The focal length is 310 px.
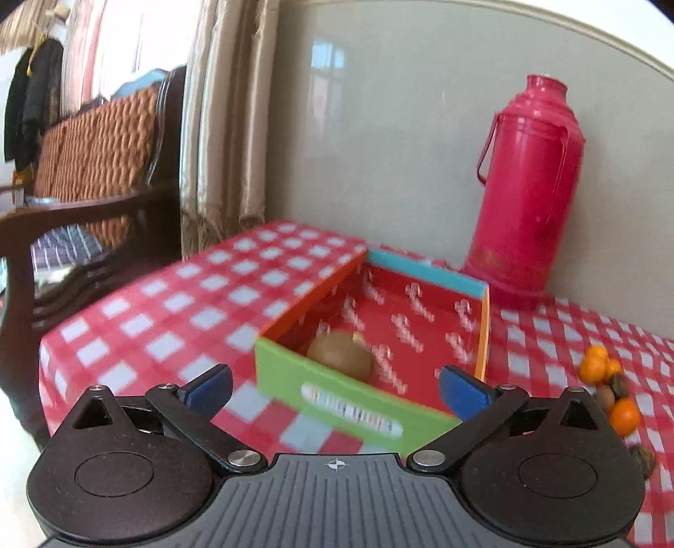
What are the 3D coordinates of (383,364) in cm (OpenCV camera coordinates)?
(4.5, 6.9, 29.4)

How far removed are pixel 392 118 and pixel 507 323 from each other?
1.365ft

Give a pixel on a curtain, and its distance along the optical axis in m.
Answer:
(223, 127), 0.549 m

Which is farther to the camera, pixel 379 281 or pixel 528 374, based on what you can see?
pixel 379 281

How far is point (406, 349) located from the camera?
319 mm

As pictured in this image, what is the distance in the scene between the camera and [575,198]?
42.4 cm

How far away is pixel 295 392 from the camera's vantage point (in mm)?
222

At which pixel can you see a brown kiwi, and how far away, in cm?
(341, 353), 24.2 cm

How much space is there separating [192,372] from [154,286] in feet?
0.581

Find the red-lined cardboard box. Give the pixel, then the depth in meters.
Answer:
[349, 405], 0.201 meters

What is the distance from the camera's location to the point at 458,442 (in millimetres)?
65

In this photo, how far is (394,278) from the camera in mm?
404

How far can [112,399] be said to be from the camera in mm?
73

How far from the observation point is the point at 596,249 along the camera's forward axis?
433 millimetres

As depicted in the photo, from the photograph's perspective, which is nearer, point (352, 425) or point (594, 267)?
point (352, 425)

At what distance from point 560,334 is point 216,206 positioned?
0.673 meters

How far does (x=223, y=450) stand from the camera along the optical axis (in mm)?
63

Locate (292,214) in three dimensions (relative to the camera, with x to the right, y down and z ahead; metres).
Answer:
(-0.101, -0.177, 0.701)

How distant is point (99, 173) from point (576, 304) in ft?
4.199

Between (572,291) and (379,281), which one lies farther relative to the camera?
(572,291)
